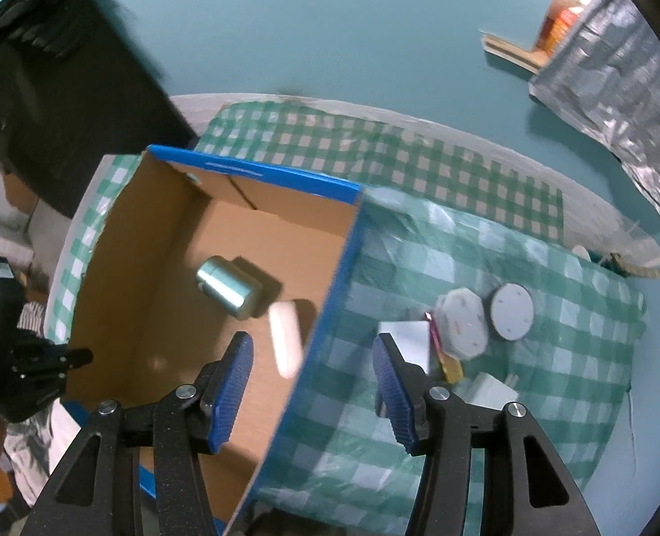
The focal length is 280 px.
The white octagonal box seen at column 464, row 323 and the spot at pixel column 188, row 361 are 29 centimeters apart.
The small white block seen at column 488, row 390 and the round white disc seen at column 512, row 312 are 8 centimeters apart.
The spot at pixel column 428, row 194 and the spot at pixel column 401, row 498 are 64 centimeters apart.
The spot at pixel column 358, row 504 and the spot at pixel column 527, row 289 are 30 centimeters apart.
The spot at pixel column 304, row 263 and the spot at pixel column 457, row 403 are 23 centimeters apart.
